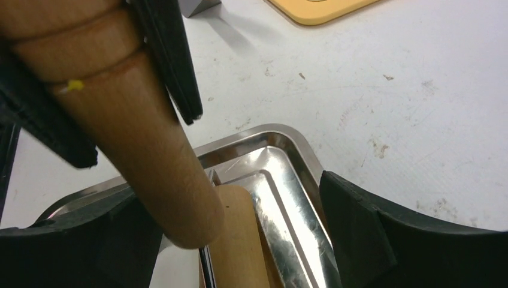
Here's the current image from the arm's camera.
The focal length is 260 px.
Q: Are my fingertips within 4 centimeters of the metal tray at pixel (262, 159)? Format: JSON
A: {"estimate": false}
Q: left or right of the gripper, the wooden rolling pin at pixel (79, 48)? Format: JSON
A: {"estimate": "left"}
